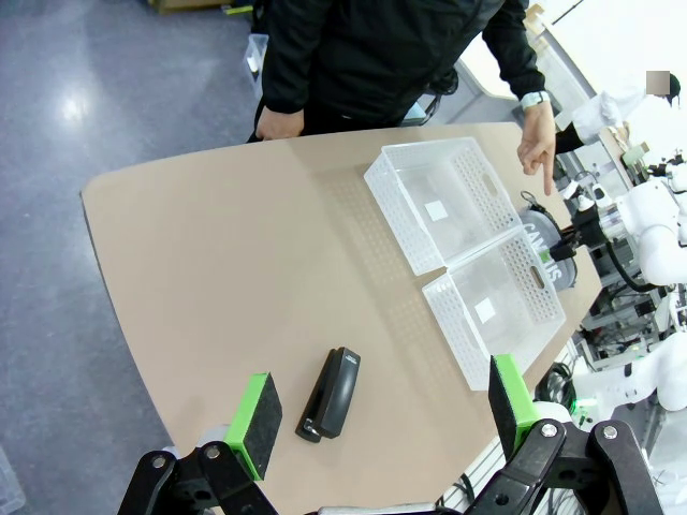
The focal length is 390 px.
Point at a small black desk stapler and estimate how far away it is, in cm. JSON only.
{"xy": [331, 393], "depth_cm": 42.4}
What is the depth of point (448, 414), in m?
0.559
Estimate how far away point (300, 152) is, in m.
0.594
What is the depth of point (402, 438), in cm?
50.3
